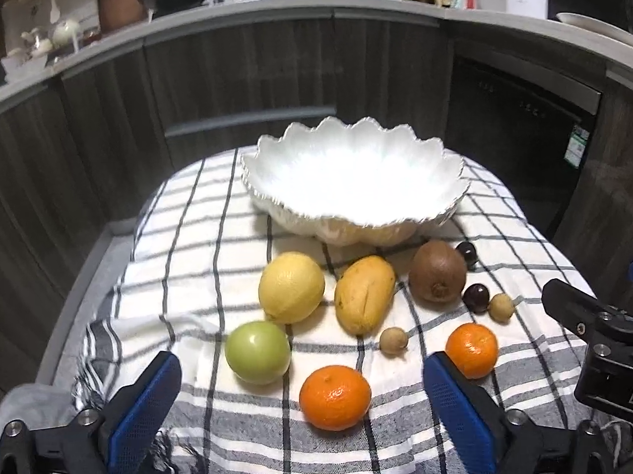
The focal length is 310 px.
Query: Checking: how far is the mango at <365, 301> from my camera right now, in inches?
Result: 9.8
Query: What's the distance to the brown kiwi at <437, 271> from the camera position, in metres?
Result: 0.249
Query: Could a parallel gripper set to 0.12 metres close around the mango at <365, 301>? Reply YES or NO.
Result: YES.
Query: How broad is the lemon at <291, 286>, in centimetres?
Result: 5.5
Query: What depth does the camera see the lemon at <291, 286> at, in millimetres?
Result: 242
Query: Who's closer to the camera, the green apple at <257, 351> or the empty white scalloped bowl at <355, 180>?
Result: green apple
